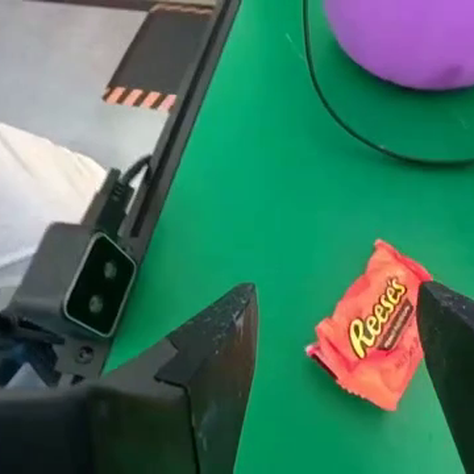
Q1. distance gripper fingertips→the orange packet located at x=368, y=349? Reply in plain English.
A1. Around 10.1 centimeters, I'd say.

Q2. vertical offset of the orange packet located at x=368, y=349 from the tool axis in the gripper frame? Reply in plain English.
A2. Move 6.5 centimeters down.

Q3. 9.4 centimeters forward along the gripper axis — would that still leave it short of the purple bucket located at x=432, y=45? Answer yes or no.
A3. Yes

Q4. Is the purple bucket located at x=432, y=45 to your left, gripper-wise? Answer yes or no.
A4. No

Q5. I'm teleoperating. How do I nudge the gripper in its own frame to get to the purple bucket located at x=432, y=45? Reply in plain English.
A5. Move the gripper 6.9 centimeters right, 7.1 centimeters up and 17.1 centimeters forward.

